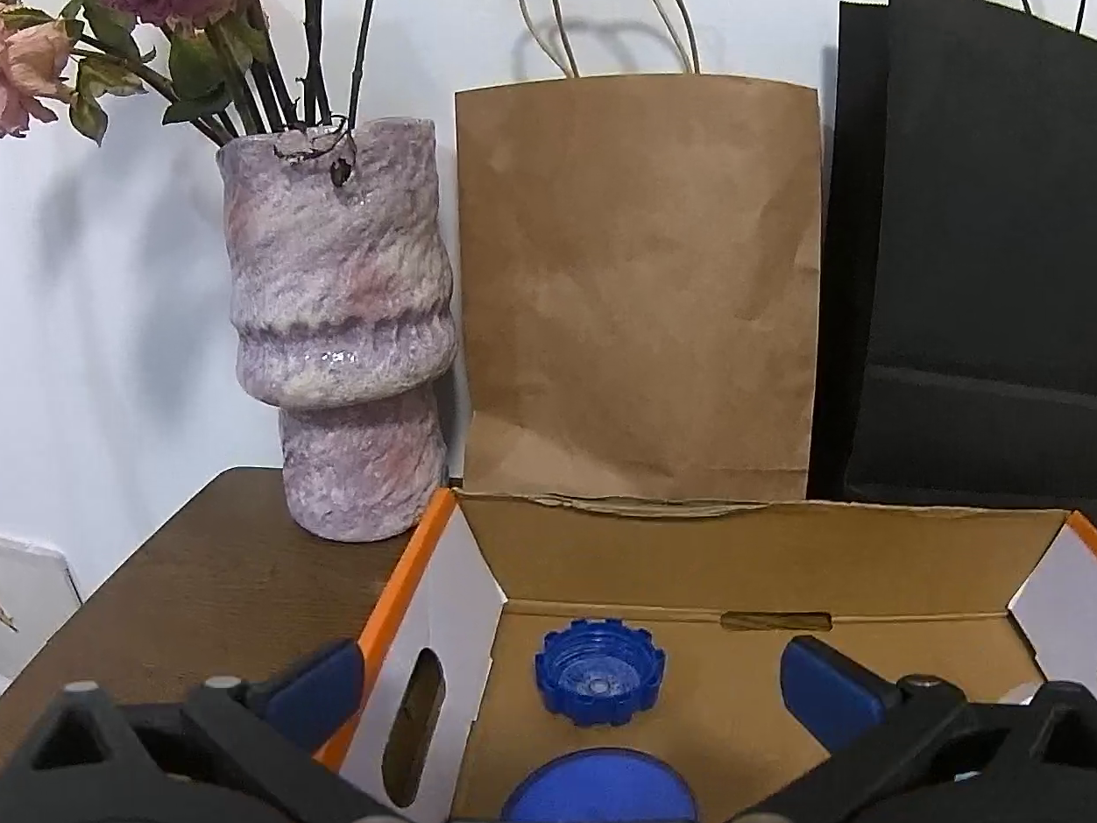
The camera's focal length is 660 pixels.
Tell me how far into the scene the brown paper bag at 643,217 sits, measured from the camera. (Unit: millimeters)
~325 mm
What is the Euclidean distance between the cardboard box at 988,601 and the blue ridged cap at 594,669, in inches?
~8.9 in
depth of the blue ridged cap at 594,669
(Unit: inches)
~10.4 in
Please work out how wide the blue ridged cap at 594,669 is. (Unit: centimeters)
~5.2 cm
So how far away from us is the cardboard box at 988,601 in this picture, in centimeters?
~30.8 cm
